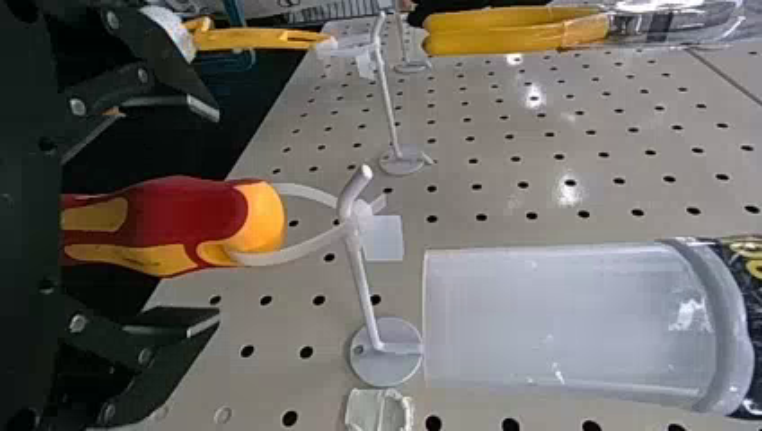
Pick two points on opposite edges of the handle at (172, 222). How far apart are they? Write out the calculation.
Physical size ~ 3.0 cm
Edges: (172, 176), (172, 275)
Size in the image = 275 - 176 = 99 px
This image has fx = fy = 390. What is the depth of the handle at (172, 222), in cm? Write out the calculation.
Depth = focal length * physical size / size in the image = 390 * 3.0 / 99 = 11.8 cm
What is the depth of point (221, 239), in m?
0.110
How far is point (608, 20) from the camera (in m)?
0.200
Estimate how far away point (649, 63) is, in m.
0.357
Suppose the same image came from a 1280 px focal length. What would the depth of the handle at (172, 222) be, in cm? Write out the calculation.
Depth = focal length * physical size / size in the image = 1280 * 3.0 / 99 = 38.8 cm
